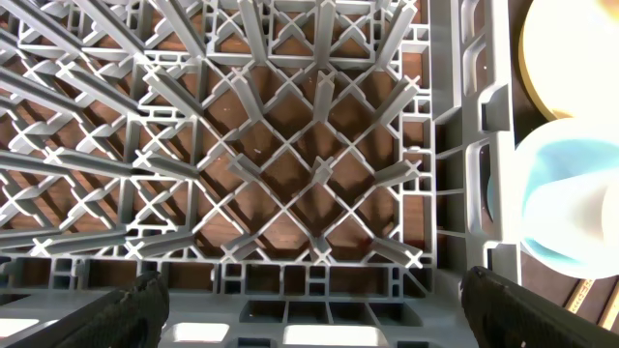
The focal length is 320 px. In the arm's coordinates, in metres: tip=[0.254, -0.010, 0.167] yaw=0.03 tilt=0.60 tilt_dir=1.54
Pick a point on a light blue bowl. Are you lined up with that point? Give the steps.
Light blue bowl: at (568, 150)
Spot straight below the gripper: (300, 243)
Error right in the image ≈ 0.207 m
Error up in the image ≈ 0.076 m
Image right, in the arm's axes = (cos(yaw), sin(yaw)) = (cos(0.03), sin(0.03)) = (1.000, 0.030)
Image up, in the arm's axes = (-sin(yaw), cos(yaw)) = (-0.030, 1.000)
Move = error right × image right + error up × image up = 0.207 × (1.000, 0.030) + 0.076 × (-0.030, 1.000) = (0.205, 0.082) m
Target = tip + move = (0.254, -0.010) + (0.205, 0.082) = (0.459, 0.072) m
Distance to move = √(0.205² + 0.082²) = 0.221 m
Lined up (within 0.02 m)? 0.221 ≥ 0.02, so no
